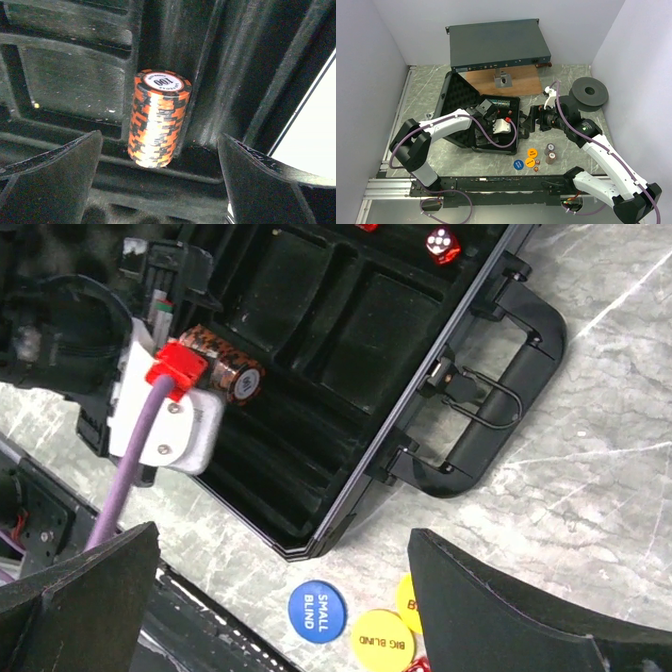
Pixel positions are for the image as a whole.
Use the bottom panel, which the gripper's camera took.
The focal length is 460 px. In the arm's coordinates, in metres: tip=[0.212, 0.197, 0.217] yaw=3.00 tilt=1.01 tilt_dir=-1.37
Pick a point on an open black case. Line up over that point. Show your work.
Open black case: pixel (372, 331)
Spot straight below the gripper: (426, 516)
Offset right in the image ≈ -0.036 m
Offset up in the image ≈ 0.138 m
Image right, in the arm's axes = (cos(yaw), sin(yaw)) = (cos(3.00), sin(3.00)) = (-0.990, 0.141)
Image up, in the arm's axes = (-sin(yaw), cos(yaw)) = (-0.141, -0.990)
Move = offset right * image right + offset up * image up = -0.036 * (-0.990, 0.141) + 0.138 * (-0.141, -0.990) = (0.016, -0.142) m
New position = tip + move = (0.212, 0.197) + (0.016, -0.142) = (0.228, 0.055) m
Length of the move = sqrt(0.016^2 + (-0.142)^2) = 0.143 m
Lined up already (within 0.02 m)? 0.143 >= 0.02, so no
